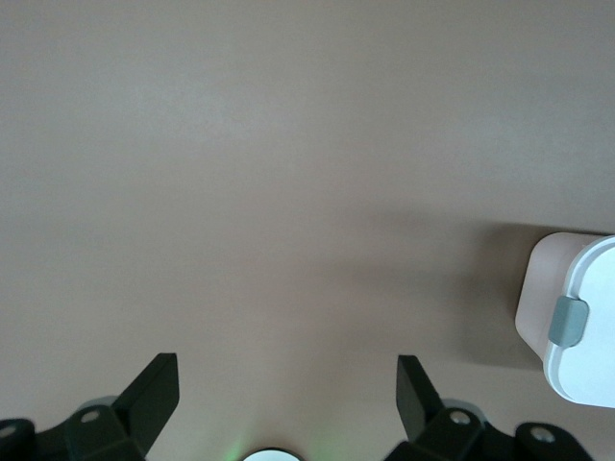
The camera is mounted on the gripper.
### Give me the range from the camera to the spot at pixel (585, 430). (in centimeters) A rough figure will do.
approximately 68 centimeters

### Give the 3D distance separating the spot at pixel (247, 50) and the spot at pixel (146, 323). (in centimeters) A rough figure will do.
approximately 48 centimeters

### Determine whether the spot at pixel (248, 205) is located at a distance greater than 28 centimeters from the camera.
yes

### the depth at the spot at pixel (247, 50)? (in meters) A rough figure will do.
approximately 0.56 meters

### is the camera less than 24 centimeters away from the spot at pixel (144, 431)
yes

